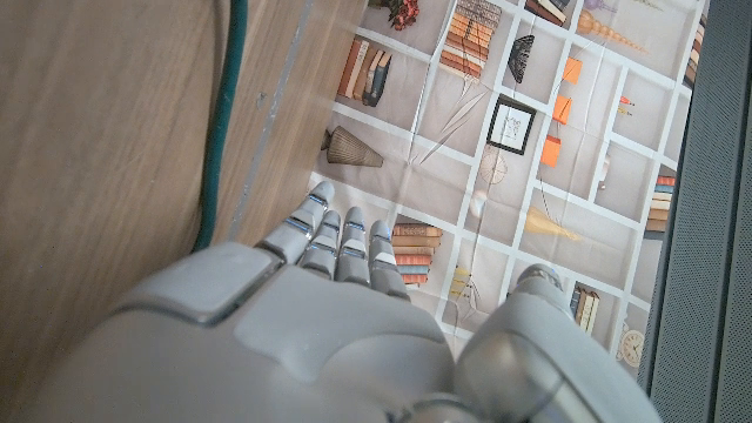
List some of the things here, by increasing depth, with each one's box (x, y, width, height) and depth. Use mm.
- green cable: [193, 0, 55, 253]; 197 mm
- bookshelf print backdrop: [310, 0, 397, 357]; 638 mm

